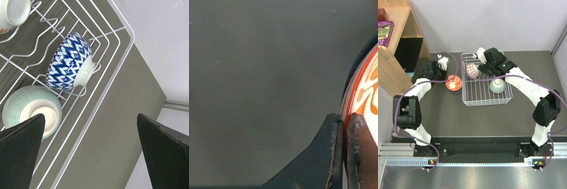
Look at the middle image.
Check: the point at (288, 145) nearer than 18 cm to camera?
no
Report the point-to-point distance between the point at (252, 15) and the point at (193, 6). (in cm) No need to be exact.
4
Find the depth of the point at (193, 6). (in cm) No need to be exact.
26
